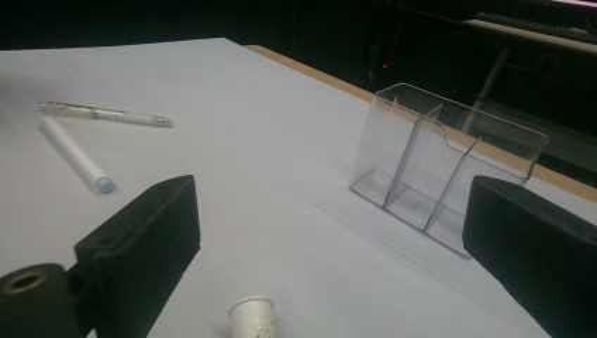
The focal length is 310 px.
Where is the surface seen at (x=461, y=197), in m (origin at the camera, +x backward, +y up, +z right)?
(-0.237, -0.023, 0.127)

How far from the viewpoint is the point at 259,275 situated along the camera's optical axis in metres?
0.215

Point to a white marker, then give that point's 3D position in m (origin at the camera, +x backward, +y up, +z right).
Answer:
[73, 155], at (-0.282, 0.012, -0.208)

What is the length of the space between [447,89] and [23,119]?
1937 millimetres

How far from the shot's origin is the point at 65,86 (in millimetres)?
401

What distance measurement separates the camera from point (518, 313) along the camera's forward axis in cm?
22.0

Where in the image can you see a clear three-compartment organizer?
(441, 172)

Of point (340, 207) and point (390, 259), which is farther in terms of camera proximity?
point (340, 207)

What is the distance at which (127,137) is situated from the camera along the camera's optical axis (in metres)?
0.329

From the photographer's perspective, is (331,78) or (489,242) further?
(331,78)

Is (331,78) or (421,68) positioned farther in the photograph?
(421,68)

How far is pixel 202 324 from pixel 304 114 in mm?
321

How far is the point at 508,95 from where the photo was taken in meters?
1.644

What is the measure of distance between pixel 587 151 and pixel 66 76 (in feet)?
6.146

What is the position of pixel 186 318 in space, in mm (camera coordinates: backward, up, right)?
(-182, -90, -67)

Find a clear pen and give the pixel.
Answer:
(106, 111)

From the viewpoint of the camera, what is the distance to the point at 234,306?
0.563 ft

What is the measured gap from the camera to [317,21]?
152.8cm

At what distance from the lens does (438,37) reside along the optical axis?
1771 millimetres

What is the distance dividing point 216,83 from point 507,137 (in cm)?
40.2
